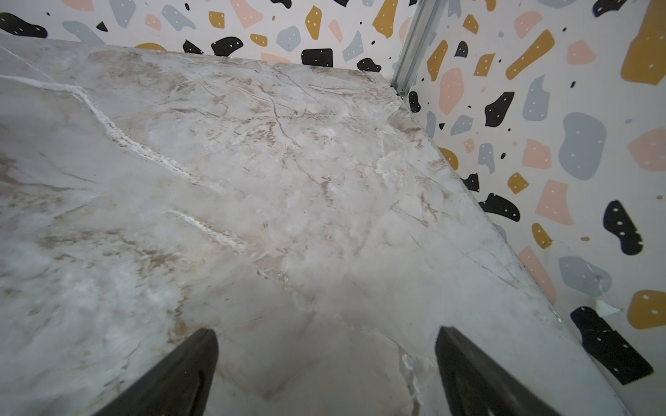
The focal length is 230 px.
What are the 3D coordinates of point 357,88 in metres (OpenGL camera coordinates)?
(0.047, 0.180, -0.381)

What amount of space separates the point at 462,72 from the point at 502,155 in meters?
0.14

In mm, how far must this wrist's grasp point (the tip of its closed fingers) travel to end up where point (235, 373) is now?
75

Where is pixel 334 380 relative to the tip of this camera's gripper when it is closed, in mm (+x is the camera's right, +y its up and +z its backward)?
(3, -46, -44)

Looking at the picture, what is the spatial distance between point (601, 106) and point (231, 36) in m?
0.45

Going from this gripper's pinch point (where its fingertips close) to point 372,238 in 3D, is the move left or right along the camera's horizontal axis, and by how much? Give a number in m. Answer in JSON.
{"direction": "right", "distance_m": 0.039}

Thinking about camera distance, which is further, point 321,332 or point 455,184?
point 455,184

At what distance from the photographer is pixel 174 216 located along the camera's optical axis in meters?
0.18

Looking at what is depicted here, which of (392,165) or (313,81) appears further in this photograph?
(313,81)

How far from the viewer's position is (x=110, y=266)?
0.504 ft

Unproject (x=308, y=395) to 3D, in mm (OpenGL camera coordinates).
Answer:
(-11, -100, -133)

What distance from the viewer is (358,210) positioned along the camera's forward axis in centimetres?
22.3

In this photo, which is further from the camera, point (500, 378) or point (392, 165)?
point (392, 165)

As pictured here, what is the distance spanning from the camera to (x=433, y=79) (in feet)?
1.27

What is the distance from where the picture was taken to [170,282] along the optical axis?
15.4 centimetres

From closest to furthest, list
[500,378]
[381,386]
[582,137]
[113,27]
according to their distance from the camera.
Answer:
[500,378] → [381,386] → [582,137] → [113,27]

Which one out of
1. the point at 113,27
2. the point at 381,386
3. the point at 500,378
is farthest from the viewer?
the point at 113,27

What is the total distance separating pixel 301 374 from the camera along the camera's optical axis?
0.452ft

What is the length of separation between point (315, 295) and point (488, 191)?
0.27 meters

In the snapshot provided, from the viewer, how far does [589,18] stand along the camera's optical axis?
0.708 feet

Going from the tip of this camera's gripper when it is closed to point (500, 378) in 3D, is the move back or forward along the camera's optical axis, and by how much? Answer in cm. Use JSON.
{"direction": "back", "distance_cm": 2.9}

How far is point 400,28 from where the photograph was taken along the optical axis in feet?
1.33

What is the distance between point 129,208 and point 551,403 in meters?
0.33

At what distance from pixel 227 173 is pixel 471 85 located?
0.34m

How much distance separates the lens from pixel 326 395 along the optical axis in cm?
13.4

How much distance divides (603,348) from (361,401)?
22.5 centimetres

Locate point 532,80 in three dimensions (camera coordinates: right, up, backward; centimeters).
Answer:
(22.7, 13.1, -25.9)
